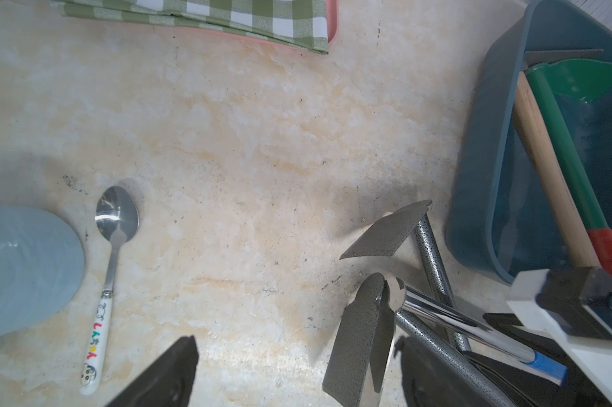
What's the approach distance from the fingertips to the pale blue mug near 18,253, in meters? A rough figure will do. About 0.07 m.
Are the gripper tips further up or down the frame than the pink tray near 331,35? Down.
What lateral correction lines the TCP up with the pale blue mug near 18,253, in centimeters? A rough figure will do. Left: 19 cm.
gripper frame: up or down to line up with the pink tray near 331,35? Up.
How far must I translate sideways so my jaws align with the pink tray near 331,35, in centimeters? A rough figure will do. Right: 5 cm.
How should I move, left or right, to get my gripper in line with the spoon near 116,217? Left.
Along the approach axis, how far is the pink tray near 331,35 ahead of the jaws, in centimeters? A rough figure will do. About 28 cm.
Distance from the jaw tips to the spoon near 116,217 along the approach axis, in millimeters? About 127 mm.
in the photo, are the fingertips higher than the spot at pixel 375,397 Yes.
